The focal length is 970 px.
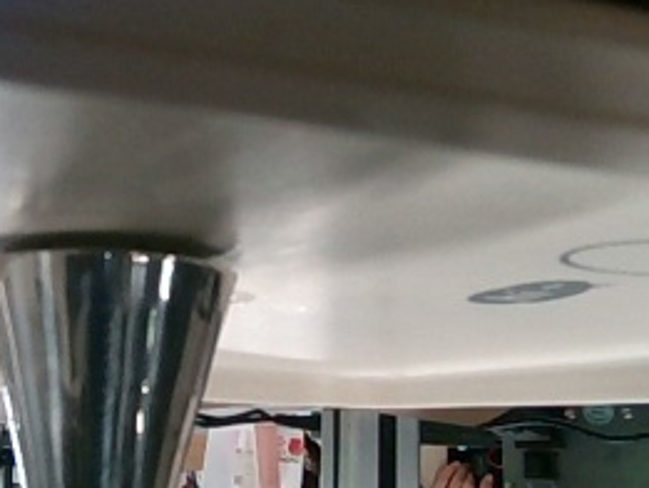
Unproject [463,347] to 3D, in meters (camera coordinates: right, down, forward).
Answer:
(0.035, 0.027, 0.263)

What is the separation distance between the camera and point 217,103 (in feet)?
0.211

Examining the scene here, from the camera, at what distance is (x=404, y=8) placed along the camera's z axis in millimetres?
66

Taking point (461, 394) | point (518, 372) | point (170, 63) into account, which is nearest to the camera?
point (170, 63)

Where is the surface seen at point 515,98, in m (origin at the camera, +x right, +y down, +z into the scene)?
(0.013, -0.010, 0.072)

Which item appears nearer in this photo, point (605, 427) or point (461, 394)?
point (461, 394)

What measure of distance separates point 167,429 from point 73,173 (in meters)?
0.049

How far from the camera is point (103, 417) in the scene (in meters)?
0.130

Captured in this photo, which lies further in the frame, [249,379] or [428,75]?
[249,379]

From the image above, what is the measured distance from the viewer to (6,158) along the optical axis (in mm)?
96

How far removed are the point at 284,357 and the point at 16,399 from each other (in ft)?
0.578

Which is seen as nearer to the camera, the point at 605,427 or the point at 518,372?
the point at 518,372

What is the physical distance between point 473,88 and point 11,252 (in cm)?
8.6

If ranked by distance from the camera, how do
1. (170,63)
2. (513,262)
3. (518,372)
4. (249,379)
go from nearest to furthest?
(170,63), (513,262), (518,372), (249,379)

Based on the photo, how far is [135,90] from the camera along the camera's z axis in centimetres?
6.1

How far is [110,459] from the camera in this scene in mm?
131

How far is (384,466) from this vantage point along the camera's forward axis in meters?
0.496

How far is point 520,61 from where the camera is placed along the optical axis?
0.231 ft

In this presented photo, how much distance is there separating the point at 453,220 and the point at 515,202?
0.010m

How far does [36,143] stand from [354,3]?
0.134 ft

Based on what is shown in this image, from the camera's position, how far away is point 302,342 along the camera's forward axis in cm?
26.3

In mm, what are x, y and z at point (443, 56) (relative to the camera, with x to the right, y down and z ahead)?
(8, -13, 68)

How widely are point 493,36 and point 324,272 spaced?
9.4cm
